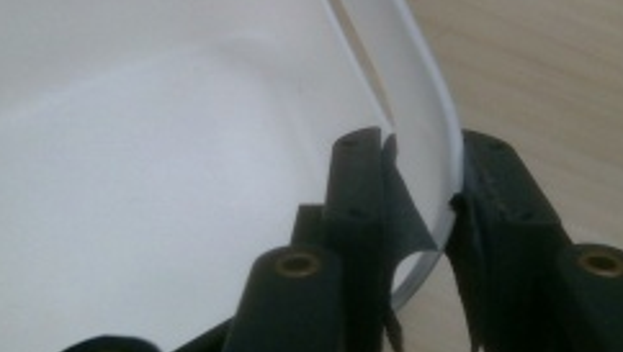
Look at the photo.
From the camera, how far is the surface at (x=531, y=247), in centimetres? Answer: 7.4cm
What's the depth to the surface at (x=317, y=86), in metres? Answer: 0.257m
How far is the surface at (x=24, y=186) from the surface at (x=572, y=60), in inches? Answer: 10.3in
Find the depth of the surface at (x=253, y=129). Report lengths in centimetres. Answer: 26.0cm
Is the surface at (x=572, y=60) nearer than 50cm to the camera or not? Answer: yep
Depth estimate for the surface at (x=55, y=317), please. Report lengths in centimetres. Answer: 24.6cm
